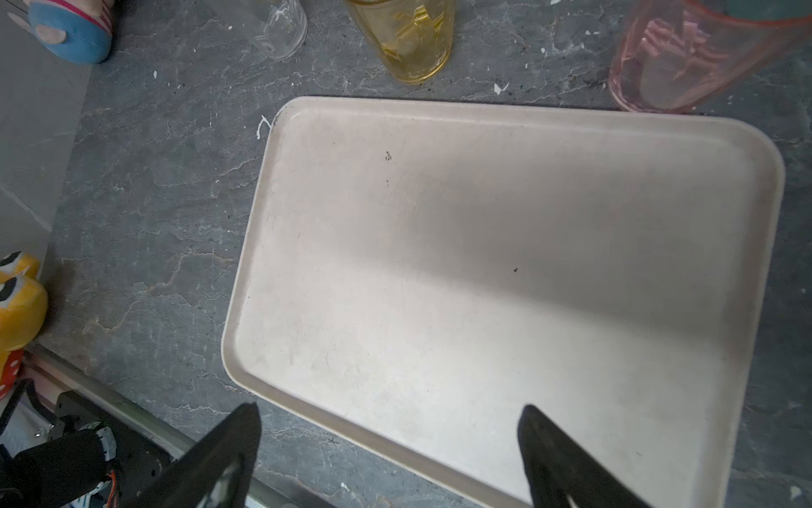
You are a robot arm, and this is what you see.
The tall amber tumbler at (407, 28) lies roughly 0.22 m from the fingertips.
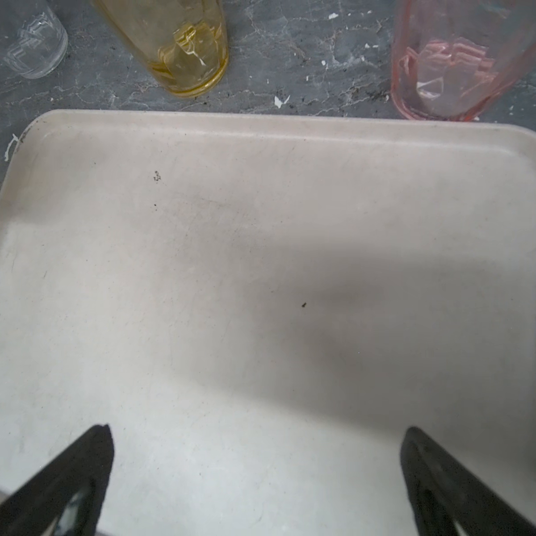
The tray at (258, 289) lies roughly 0.11 m from the fingertips.
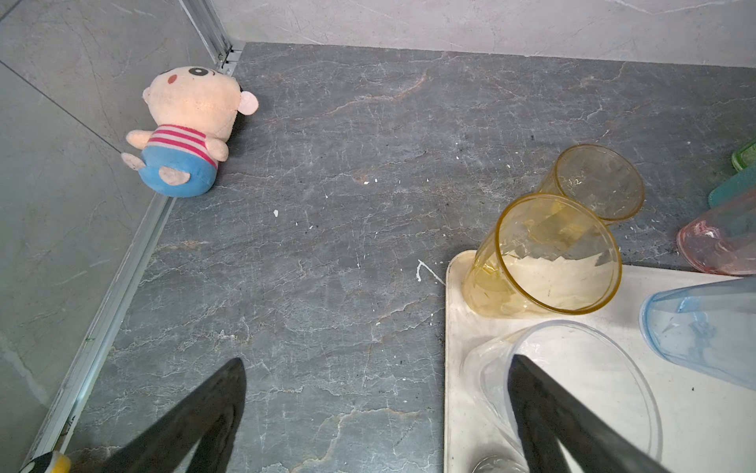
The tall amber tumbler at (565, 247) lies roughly 0.20 m from the fingertips.
